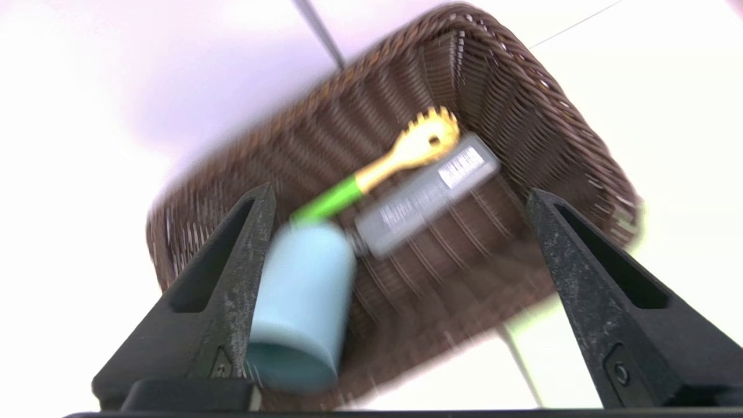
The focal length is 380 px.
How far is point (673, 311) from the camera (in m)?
0.07
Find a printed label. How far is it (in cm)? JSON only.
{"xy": [462, 167], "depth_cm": 30.2}
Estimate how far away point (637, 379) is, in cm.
7.2
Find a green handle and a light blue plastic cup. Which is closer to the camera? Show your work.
Green handle: pixel (395, 162), depth: about 32.5 cm
Light blue plastic cup: pixel (302, 307), depth: about 23.5 cm
Comparison: 23.5 < 32.5
Answer: light blue plastic cup
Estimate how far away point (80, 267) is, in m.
0.41
